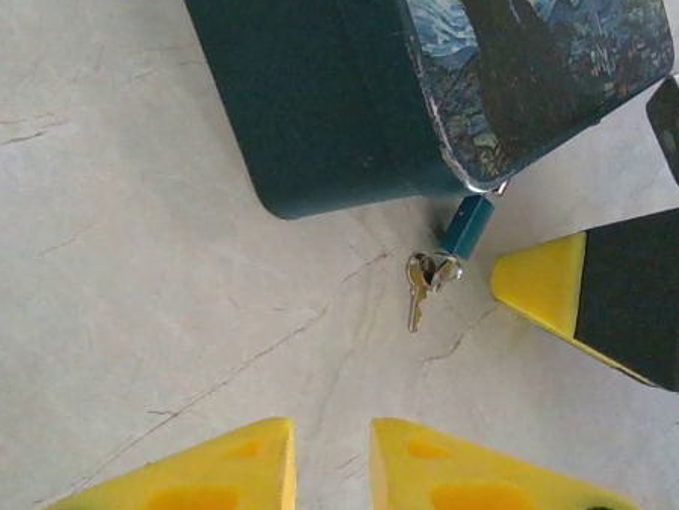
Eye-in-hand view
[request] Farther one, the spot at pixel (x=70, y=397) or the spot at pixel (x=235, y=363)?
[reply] The spot at pixel (x=235, y=363) is the farther one.
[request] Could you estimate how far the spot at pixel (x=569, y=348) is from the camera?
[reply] 0.308 meters, roughly.
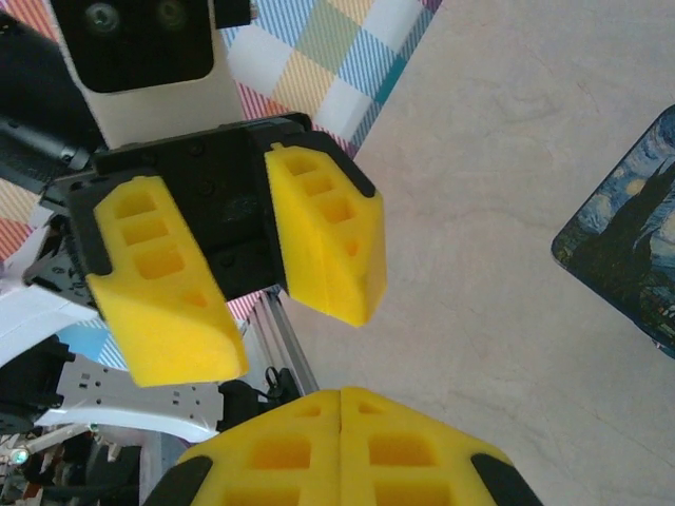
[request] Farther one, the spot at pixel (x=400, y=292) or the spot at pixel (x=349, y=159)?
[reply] The spot at pixel (x=400, y=292) is the farther one.
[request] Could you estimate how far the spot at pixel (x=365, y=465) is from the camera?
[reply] 0.061 meters, roughly.
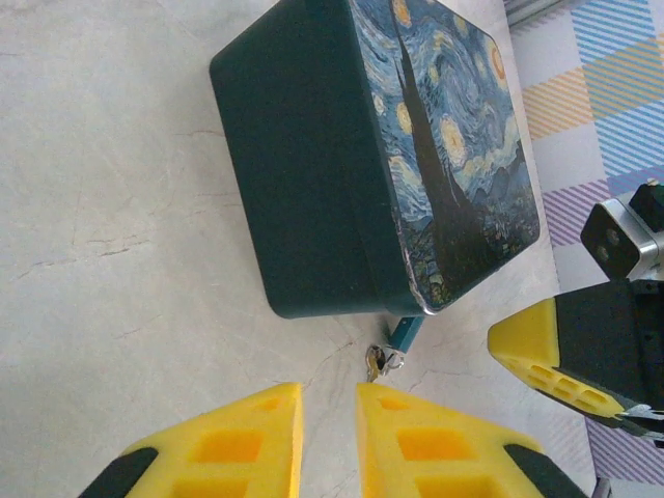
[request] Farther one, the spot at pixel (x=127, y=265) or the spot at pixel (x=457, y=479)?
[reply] The spot at pixel (x=127, y=265) is the farther one.
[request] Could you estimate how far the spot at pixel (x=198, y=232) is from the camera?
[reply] 0.160 meters, roughly.
